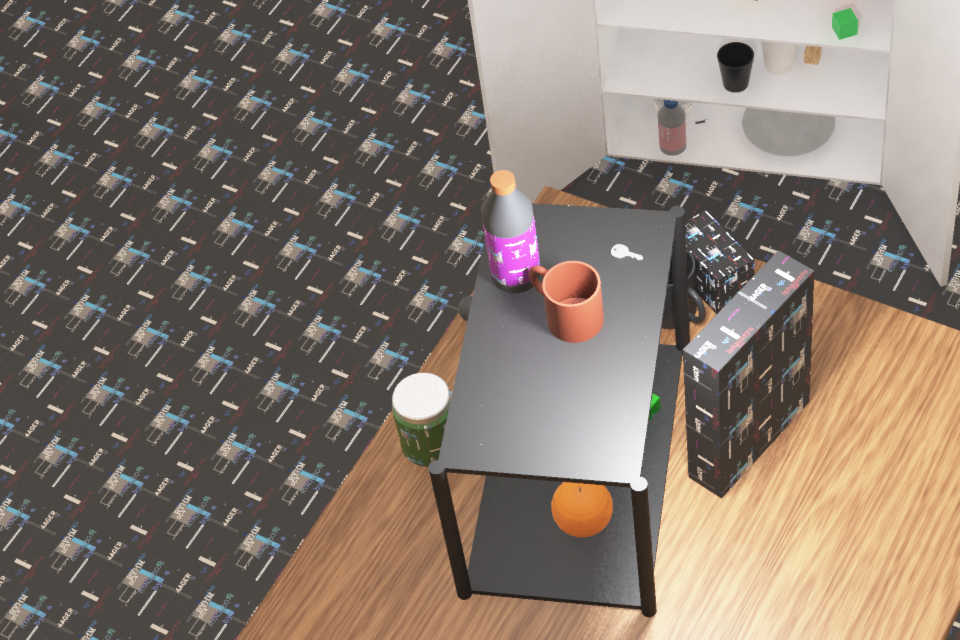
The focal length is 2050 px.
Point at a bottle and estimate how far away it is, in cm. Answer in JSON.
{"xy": [509, 234], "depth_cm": 255.5}
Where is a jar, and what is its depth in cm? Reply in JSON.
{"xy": [421, 416], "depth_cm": 277.7}
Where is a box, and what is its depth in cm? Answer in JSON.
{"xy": [748, 373], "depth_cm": 263.4}
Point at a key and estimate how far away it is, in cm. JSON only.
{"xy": [624, 253], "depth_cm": 266.5}
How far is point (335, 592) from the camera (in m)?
2.76
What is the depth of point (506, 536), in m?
2.78
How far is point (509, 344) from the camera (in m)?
2.60
